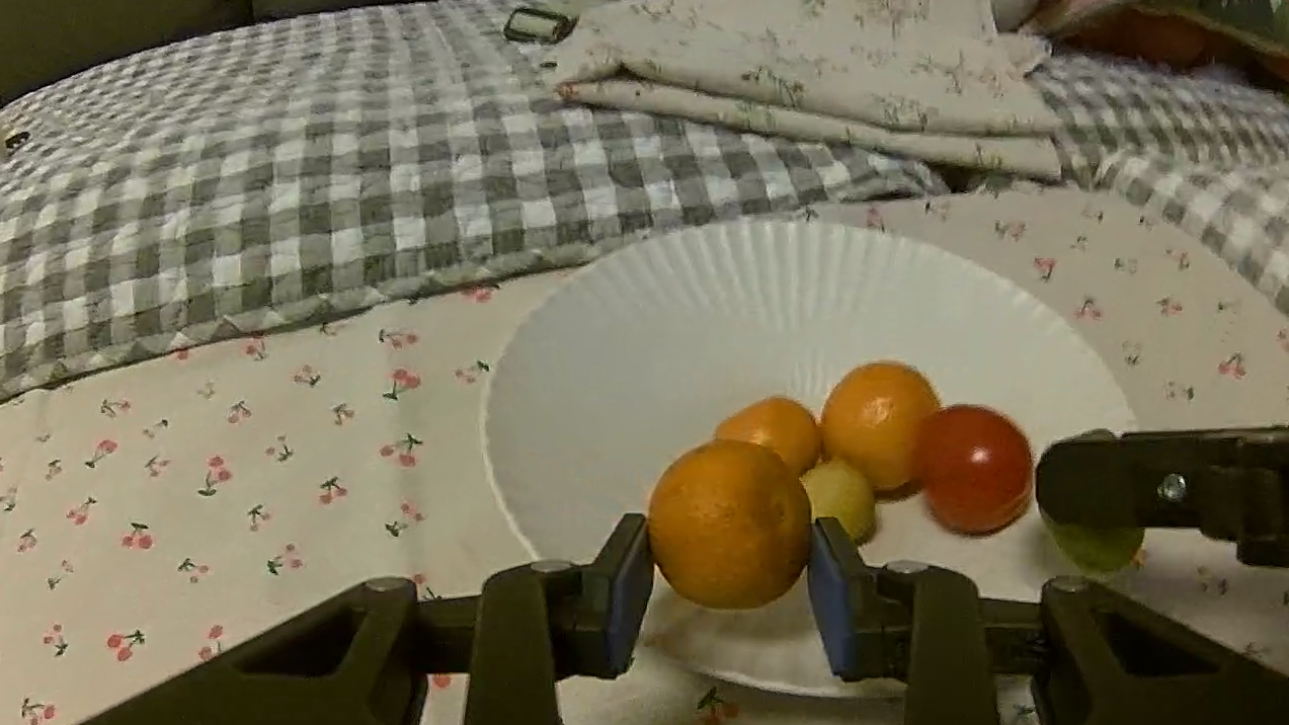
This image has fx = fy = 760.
Input: From the camera's view, which side of the orange near [727, 513] should I push, right or left, to slide it toward the red tomato near [974, 463]?
1. left
2. right
Output: 1
Input: With only leftward moves allowed in the camera's view, which of the red tomato near [974, 463] or the orange near [727, 513] should be moved to close the gap between them?
1. the orange
2. the red tomato
Output: 2
Input: If the small yellow fruit near [839, 495] is ranked as more distant from the camera than the orange near [727, 513], is that ranking correct or wrong?
1. wrong
2. correct
Output: 2
Input: If the two objects were slid sideways until they lined up along the camera's line of sight, which would block the other from view, the small yellow fruit near [839, 495] or the orange near [727, 513]?
1. the small yellow fruit
2. the orange
Output: 2
